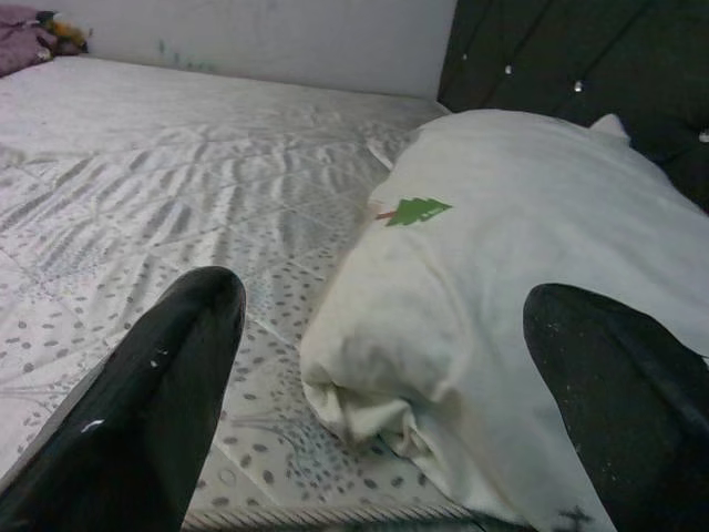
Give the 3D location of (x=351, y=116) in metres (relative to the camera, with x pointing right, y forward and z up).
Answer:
(-0.017, 1.087, 0.358)

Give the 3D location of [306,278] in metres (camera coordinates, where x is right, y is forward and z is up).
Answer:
(-0.053, 0.454, -0.013)

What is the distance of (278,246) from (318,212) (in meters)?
0.12

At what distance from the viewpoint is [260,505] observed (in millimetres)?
249

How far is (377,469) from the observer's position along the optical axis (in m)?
0.28

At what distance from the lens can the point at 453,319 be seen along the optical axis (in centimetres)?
24.8

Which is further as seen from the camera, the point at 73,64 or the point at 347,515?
the point at 73,64

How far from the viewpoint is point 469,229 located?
0.944ft

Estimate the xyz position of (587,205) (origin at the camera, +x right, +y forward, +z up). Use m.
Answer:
(0.152, 0.299, 0.040)

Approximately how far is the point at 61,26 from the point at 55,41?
0.04 meters

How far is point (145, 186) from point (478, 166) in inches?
17.21

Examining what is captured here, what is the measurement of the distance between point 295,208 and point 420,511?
41.9 centimetres

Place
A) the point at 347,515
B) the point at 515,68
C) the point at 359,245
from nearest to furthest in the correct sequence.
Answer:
the point at 347,515 < the point at 359,245 < the point at 515,68

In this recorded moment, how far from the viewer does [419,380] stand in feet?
0.83

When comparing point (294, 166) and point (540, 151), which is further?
point (294, 166)

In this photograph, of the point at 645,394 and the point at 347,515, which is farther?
the point at 347,515

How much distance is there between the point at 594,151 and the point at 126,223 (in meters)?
0.47

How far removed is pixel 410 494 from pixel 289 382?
0.11 metres

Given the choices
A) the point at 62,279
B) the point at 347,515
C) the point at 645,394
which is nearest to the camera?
the point at 645,394

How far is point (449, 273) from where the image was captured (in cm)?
26.5

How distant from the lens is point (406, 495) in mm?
268

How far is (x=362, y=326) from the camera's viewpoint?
26.5 centimetres

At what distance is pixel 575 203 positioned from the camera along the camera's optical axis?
0.986 ft
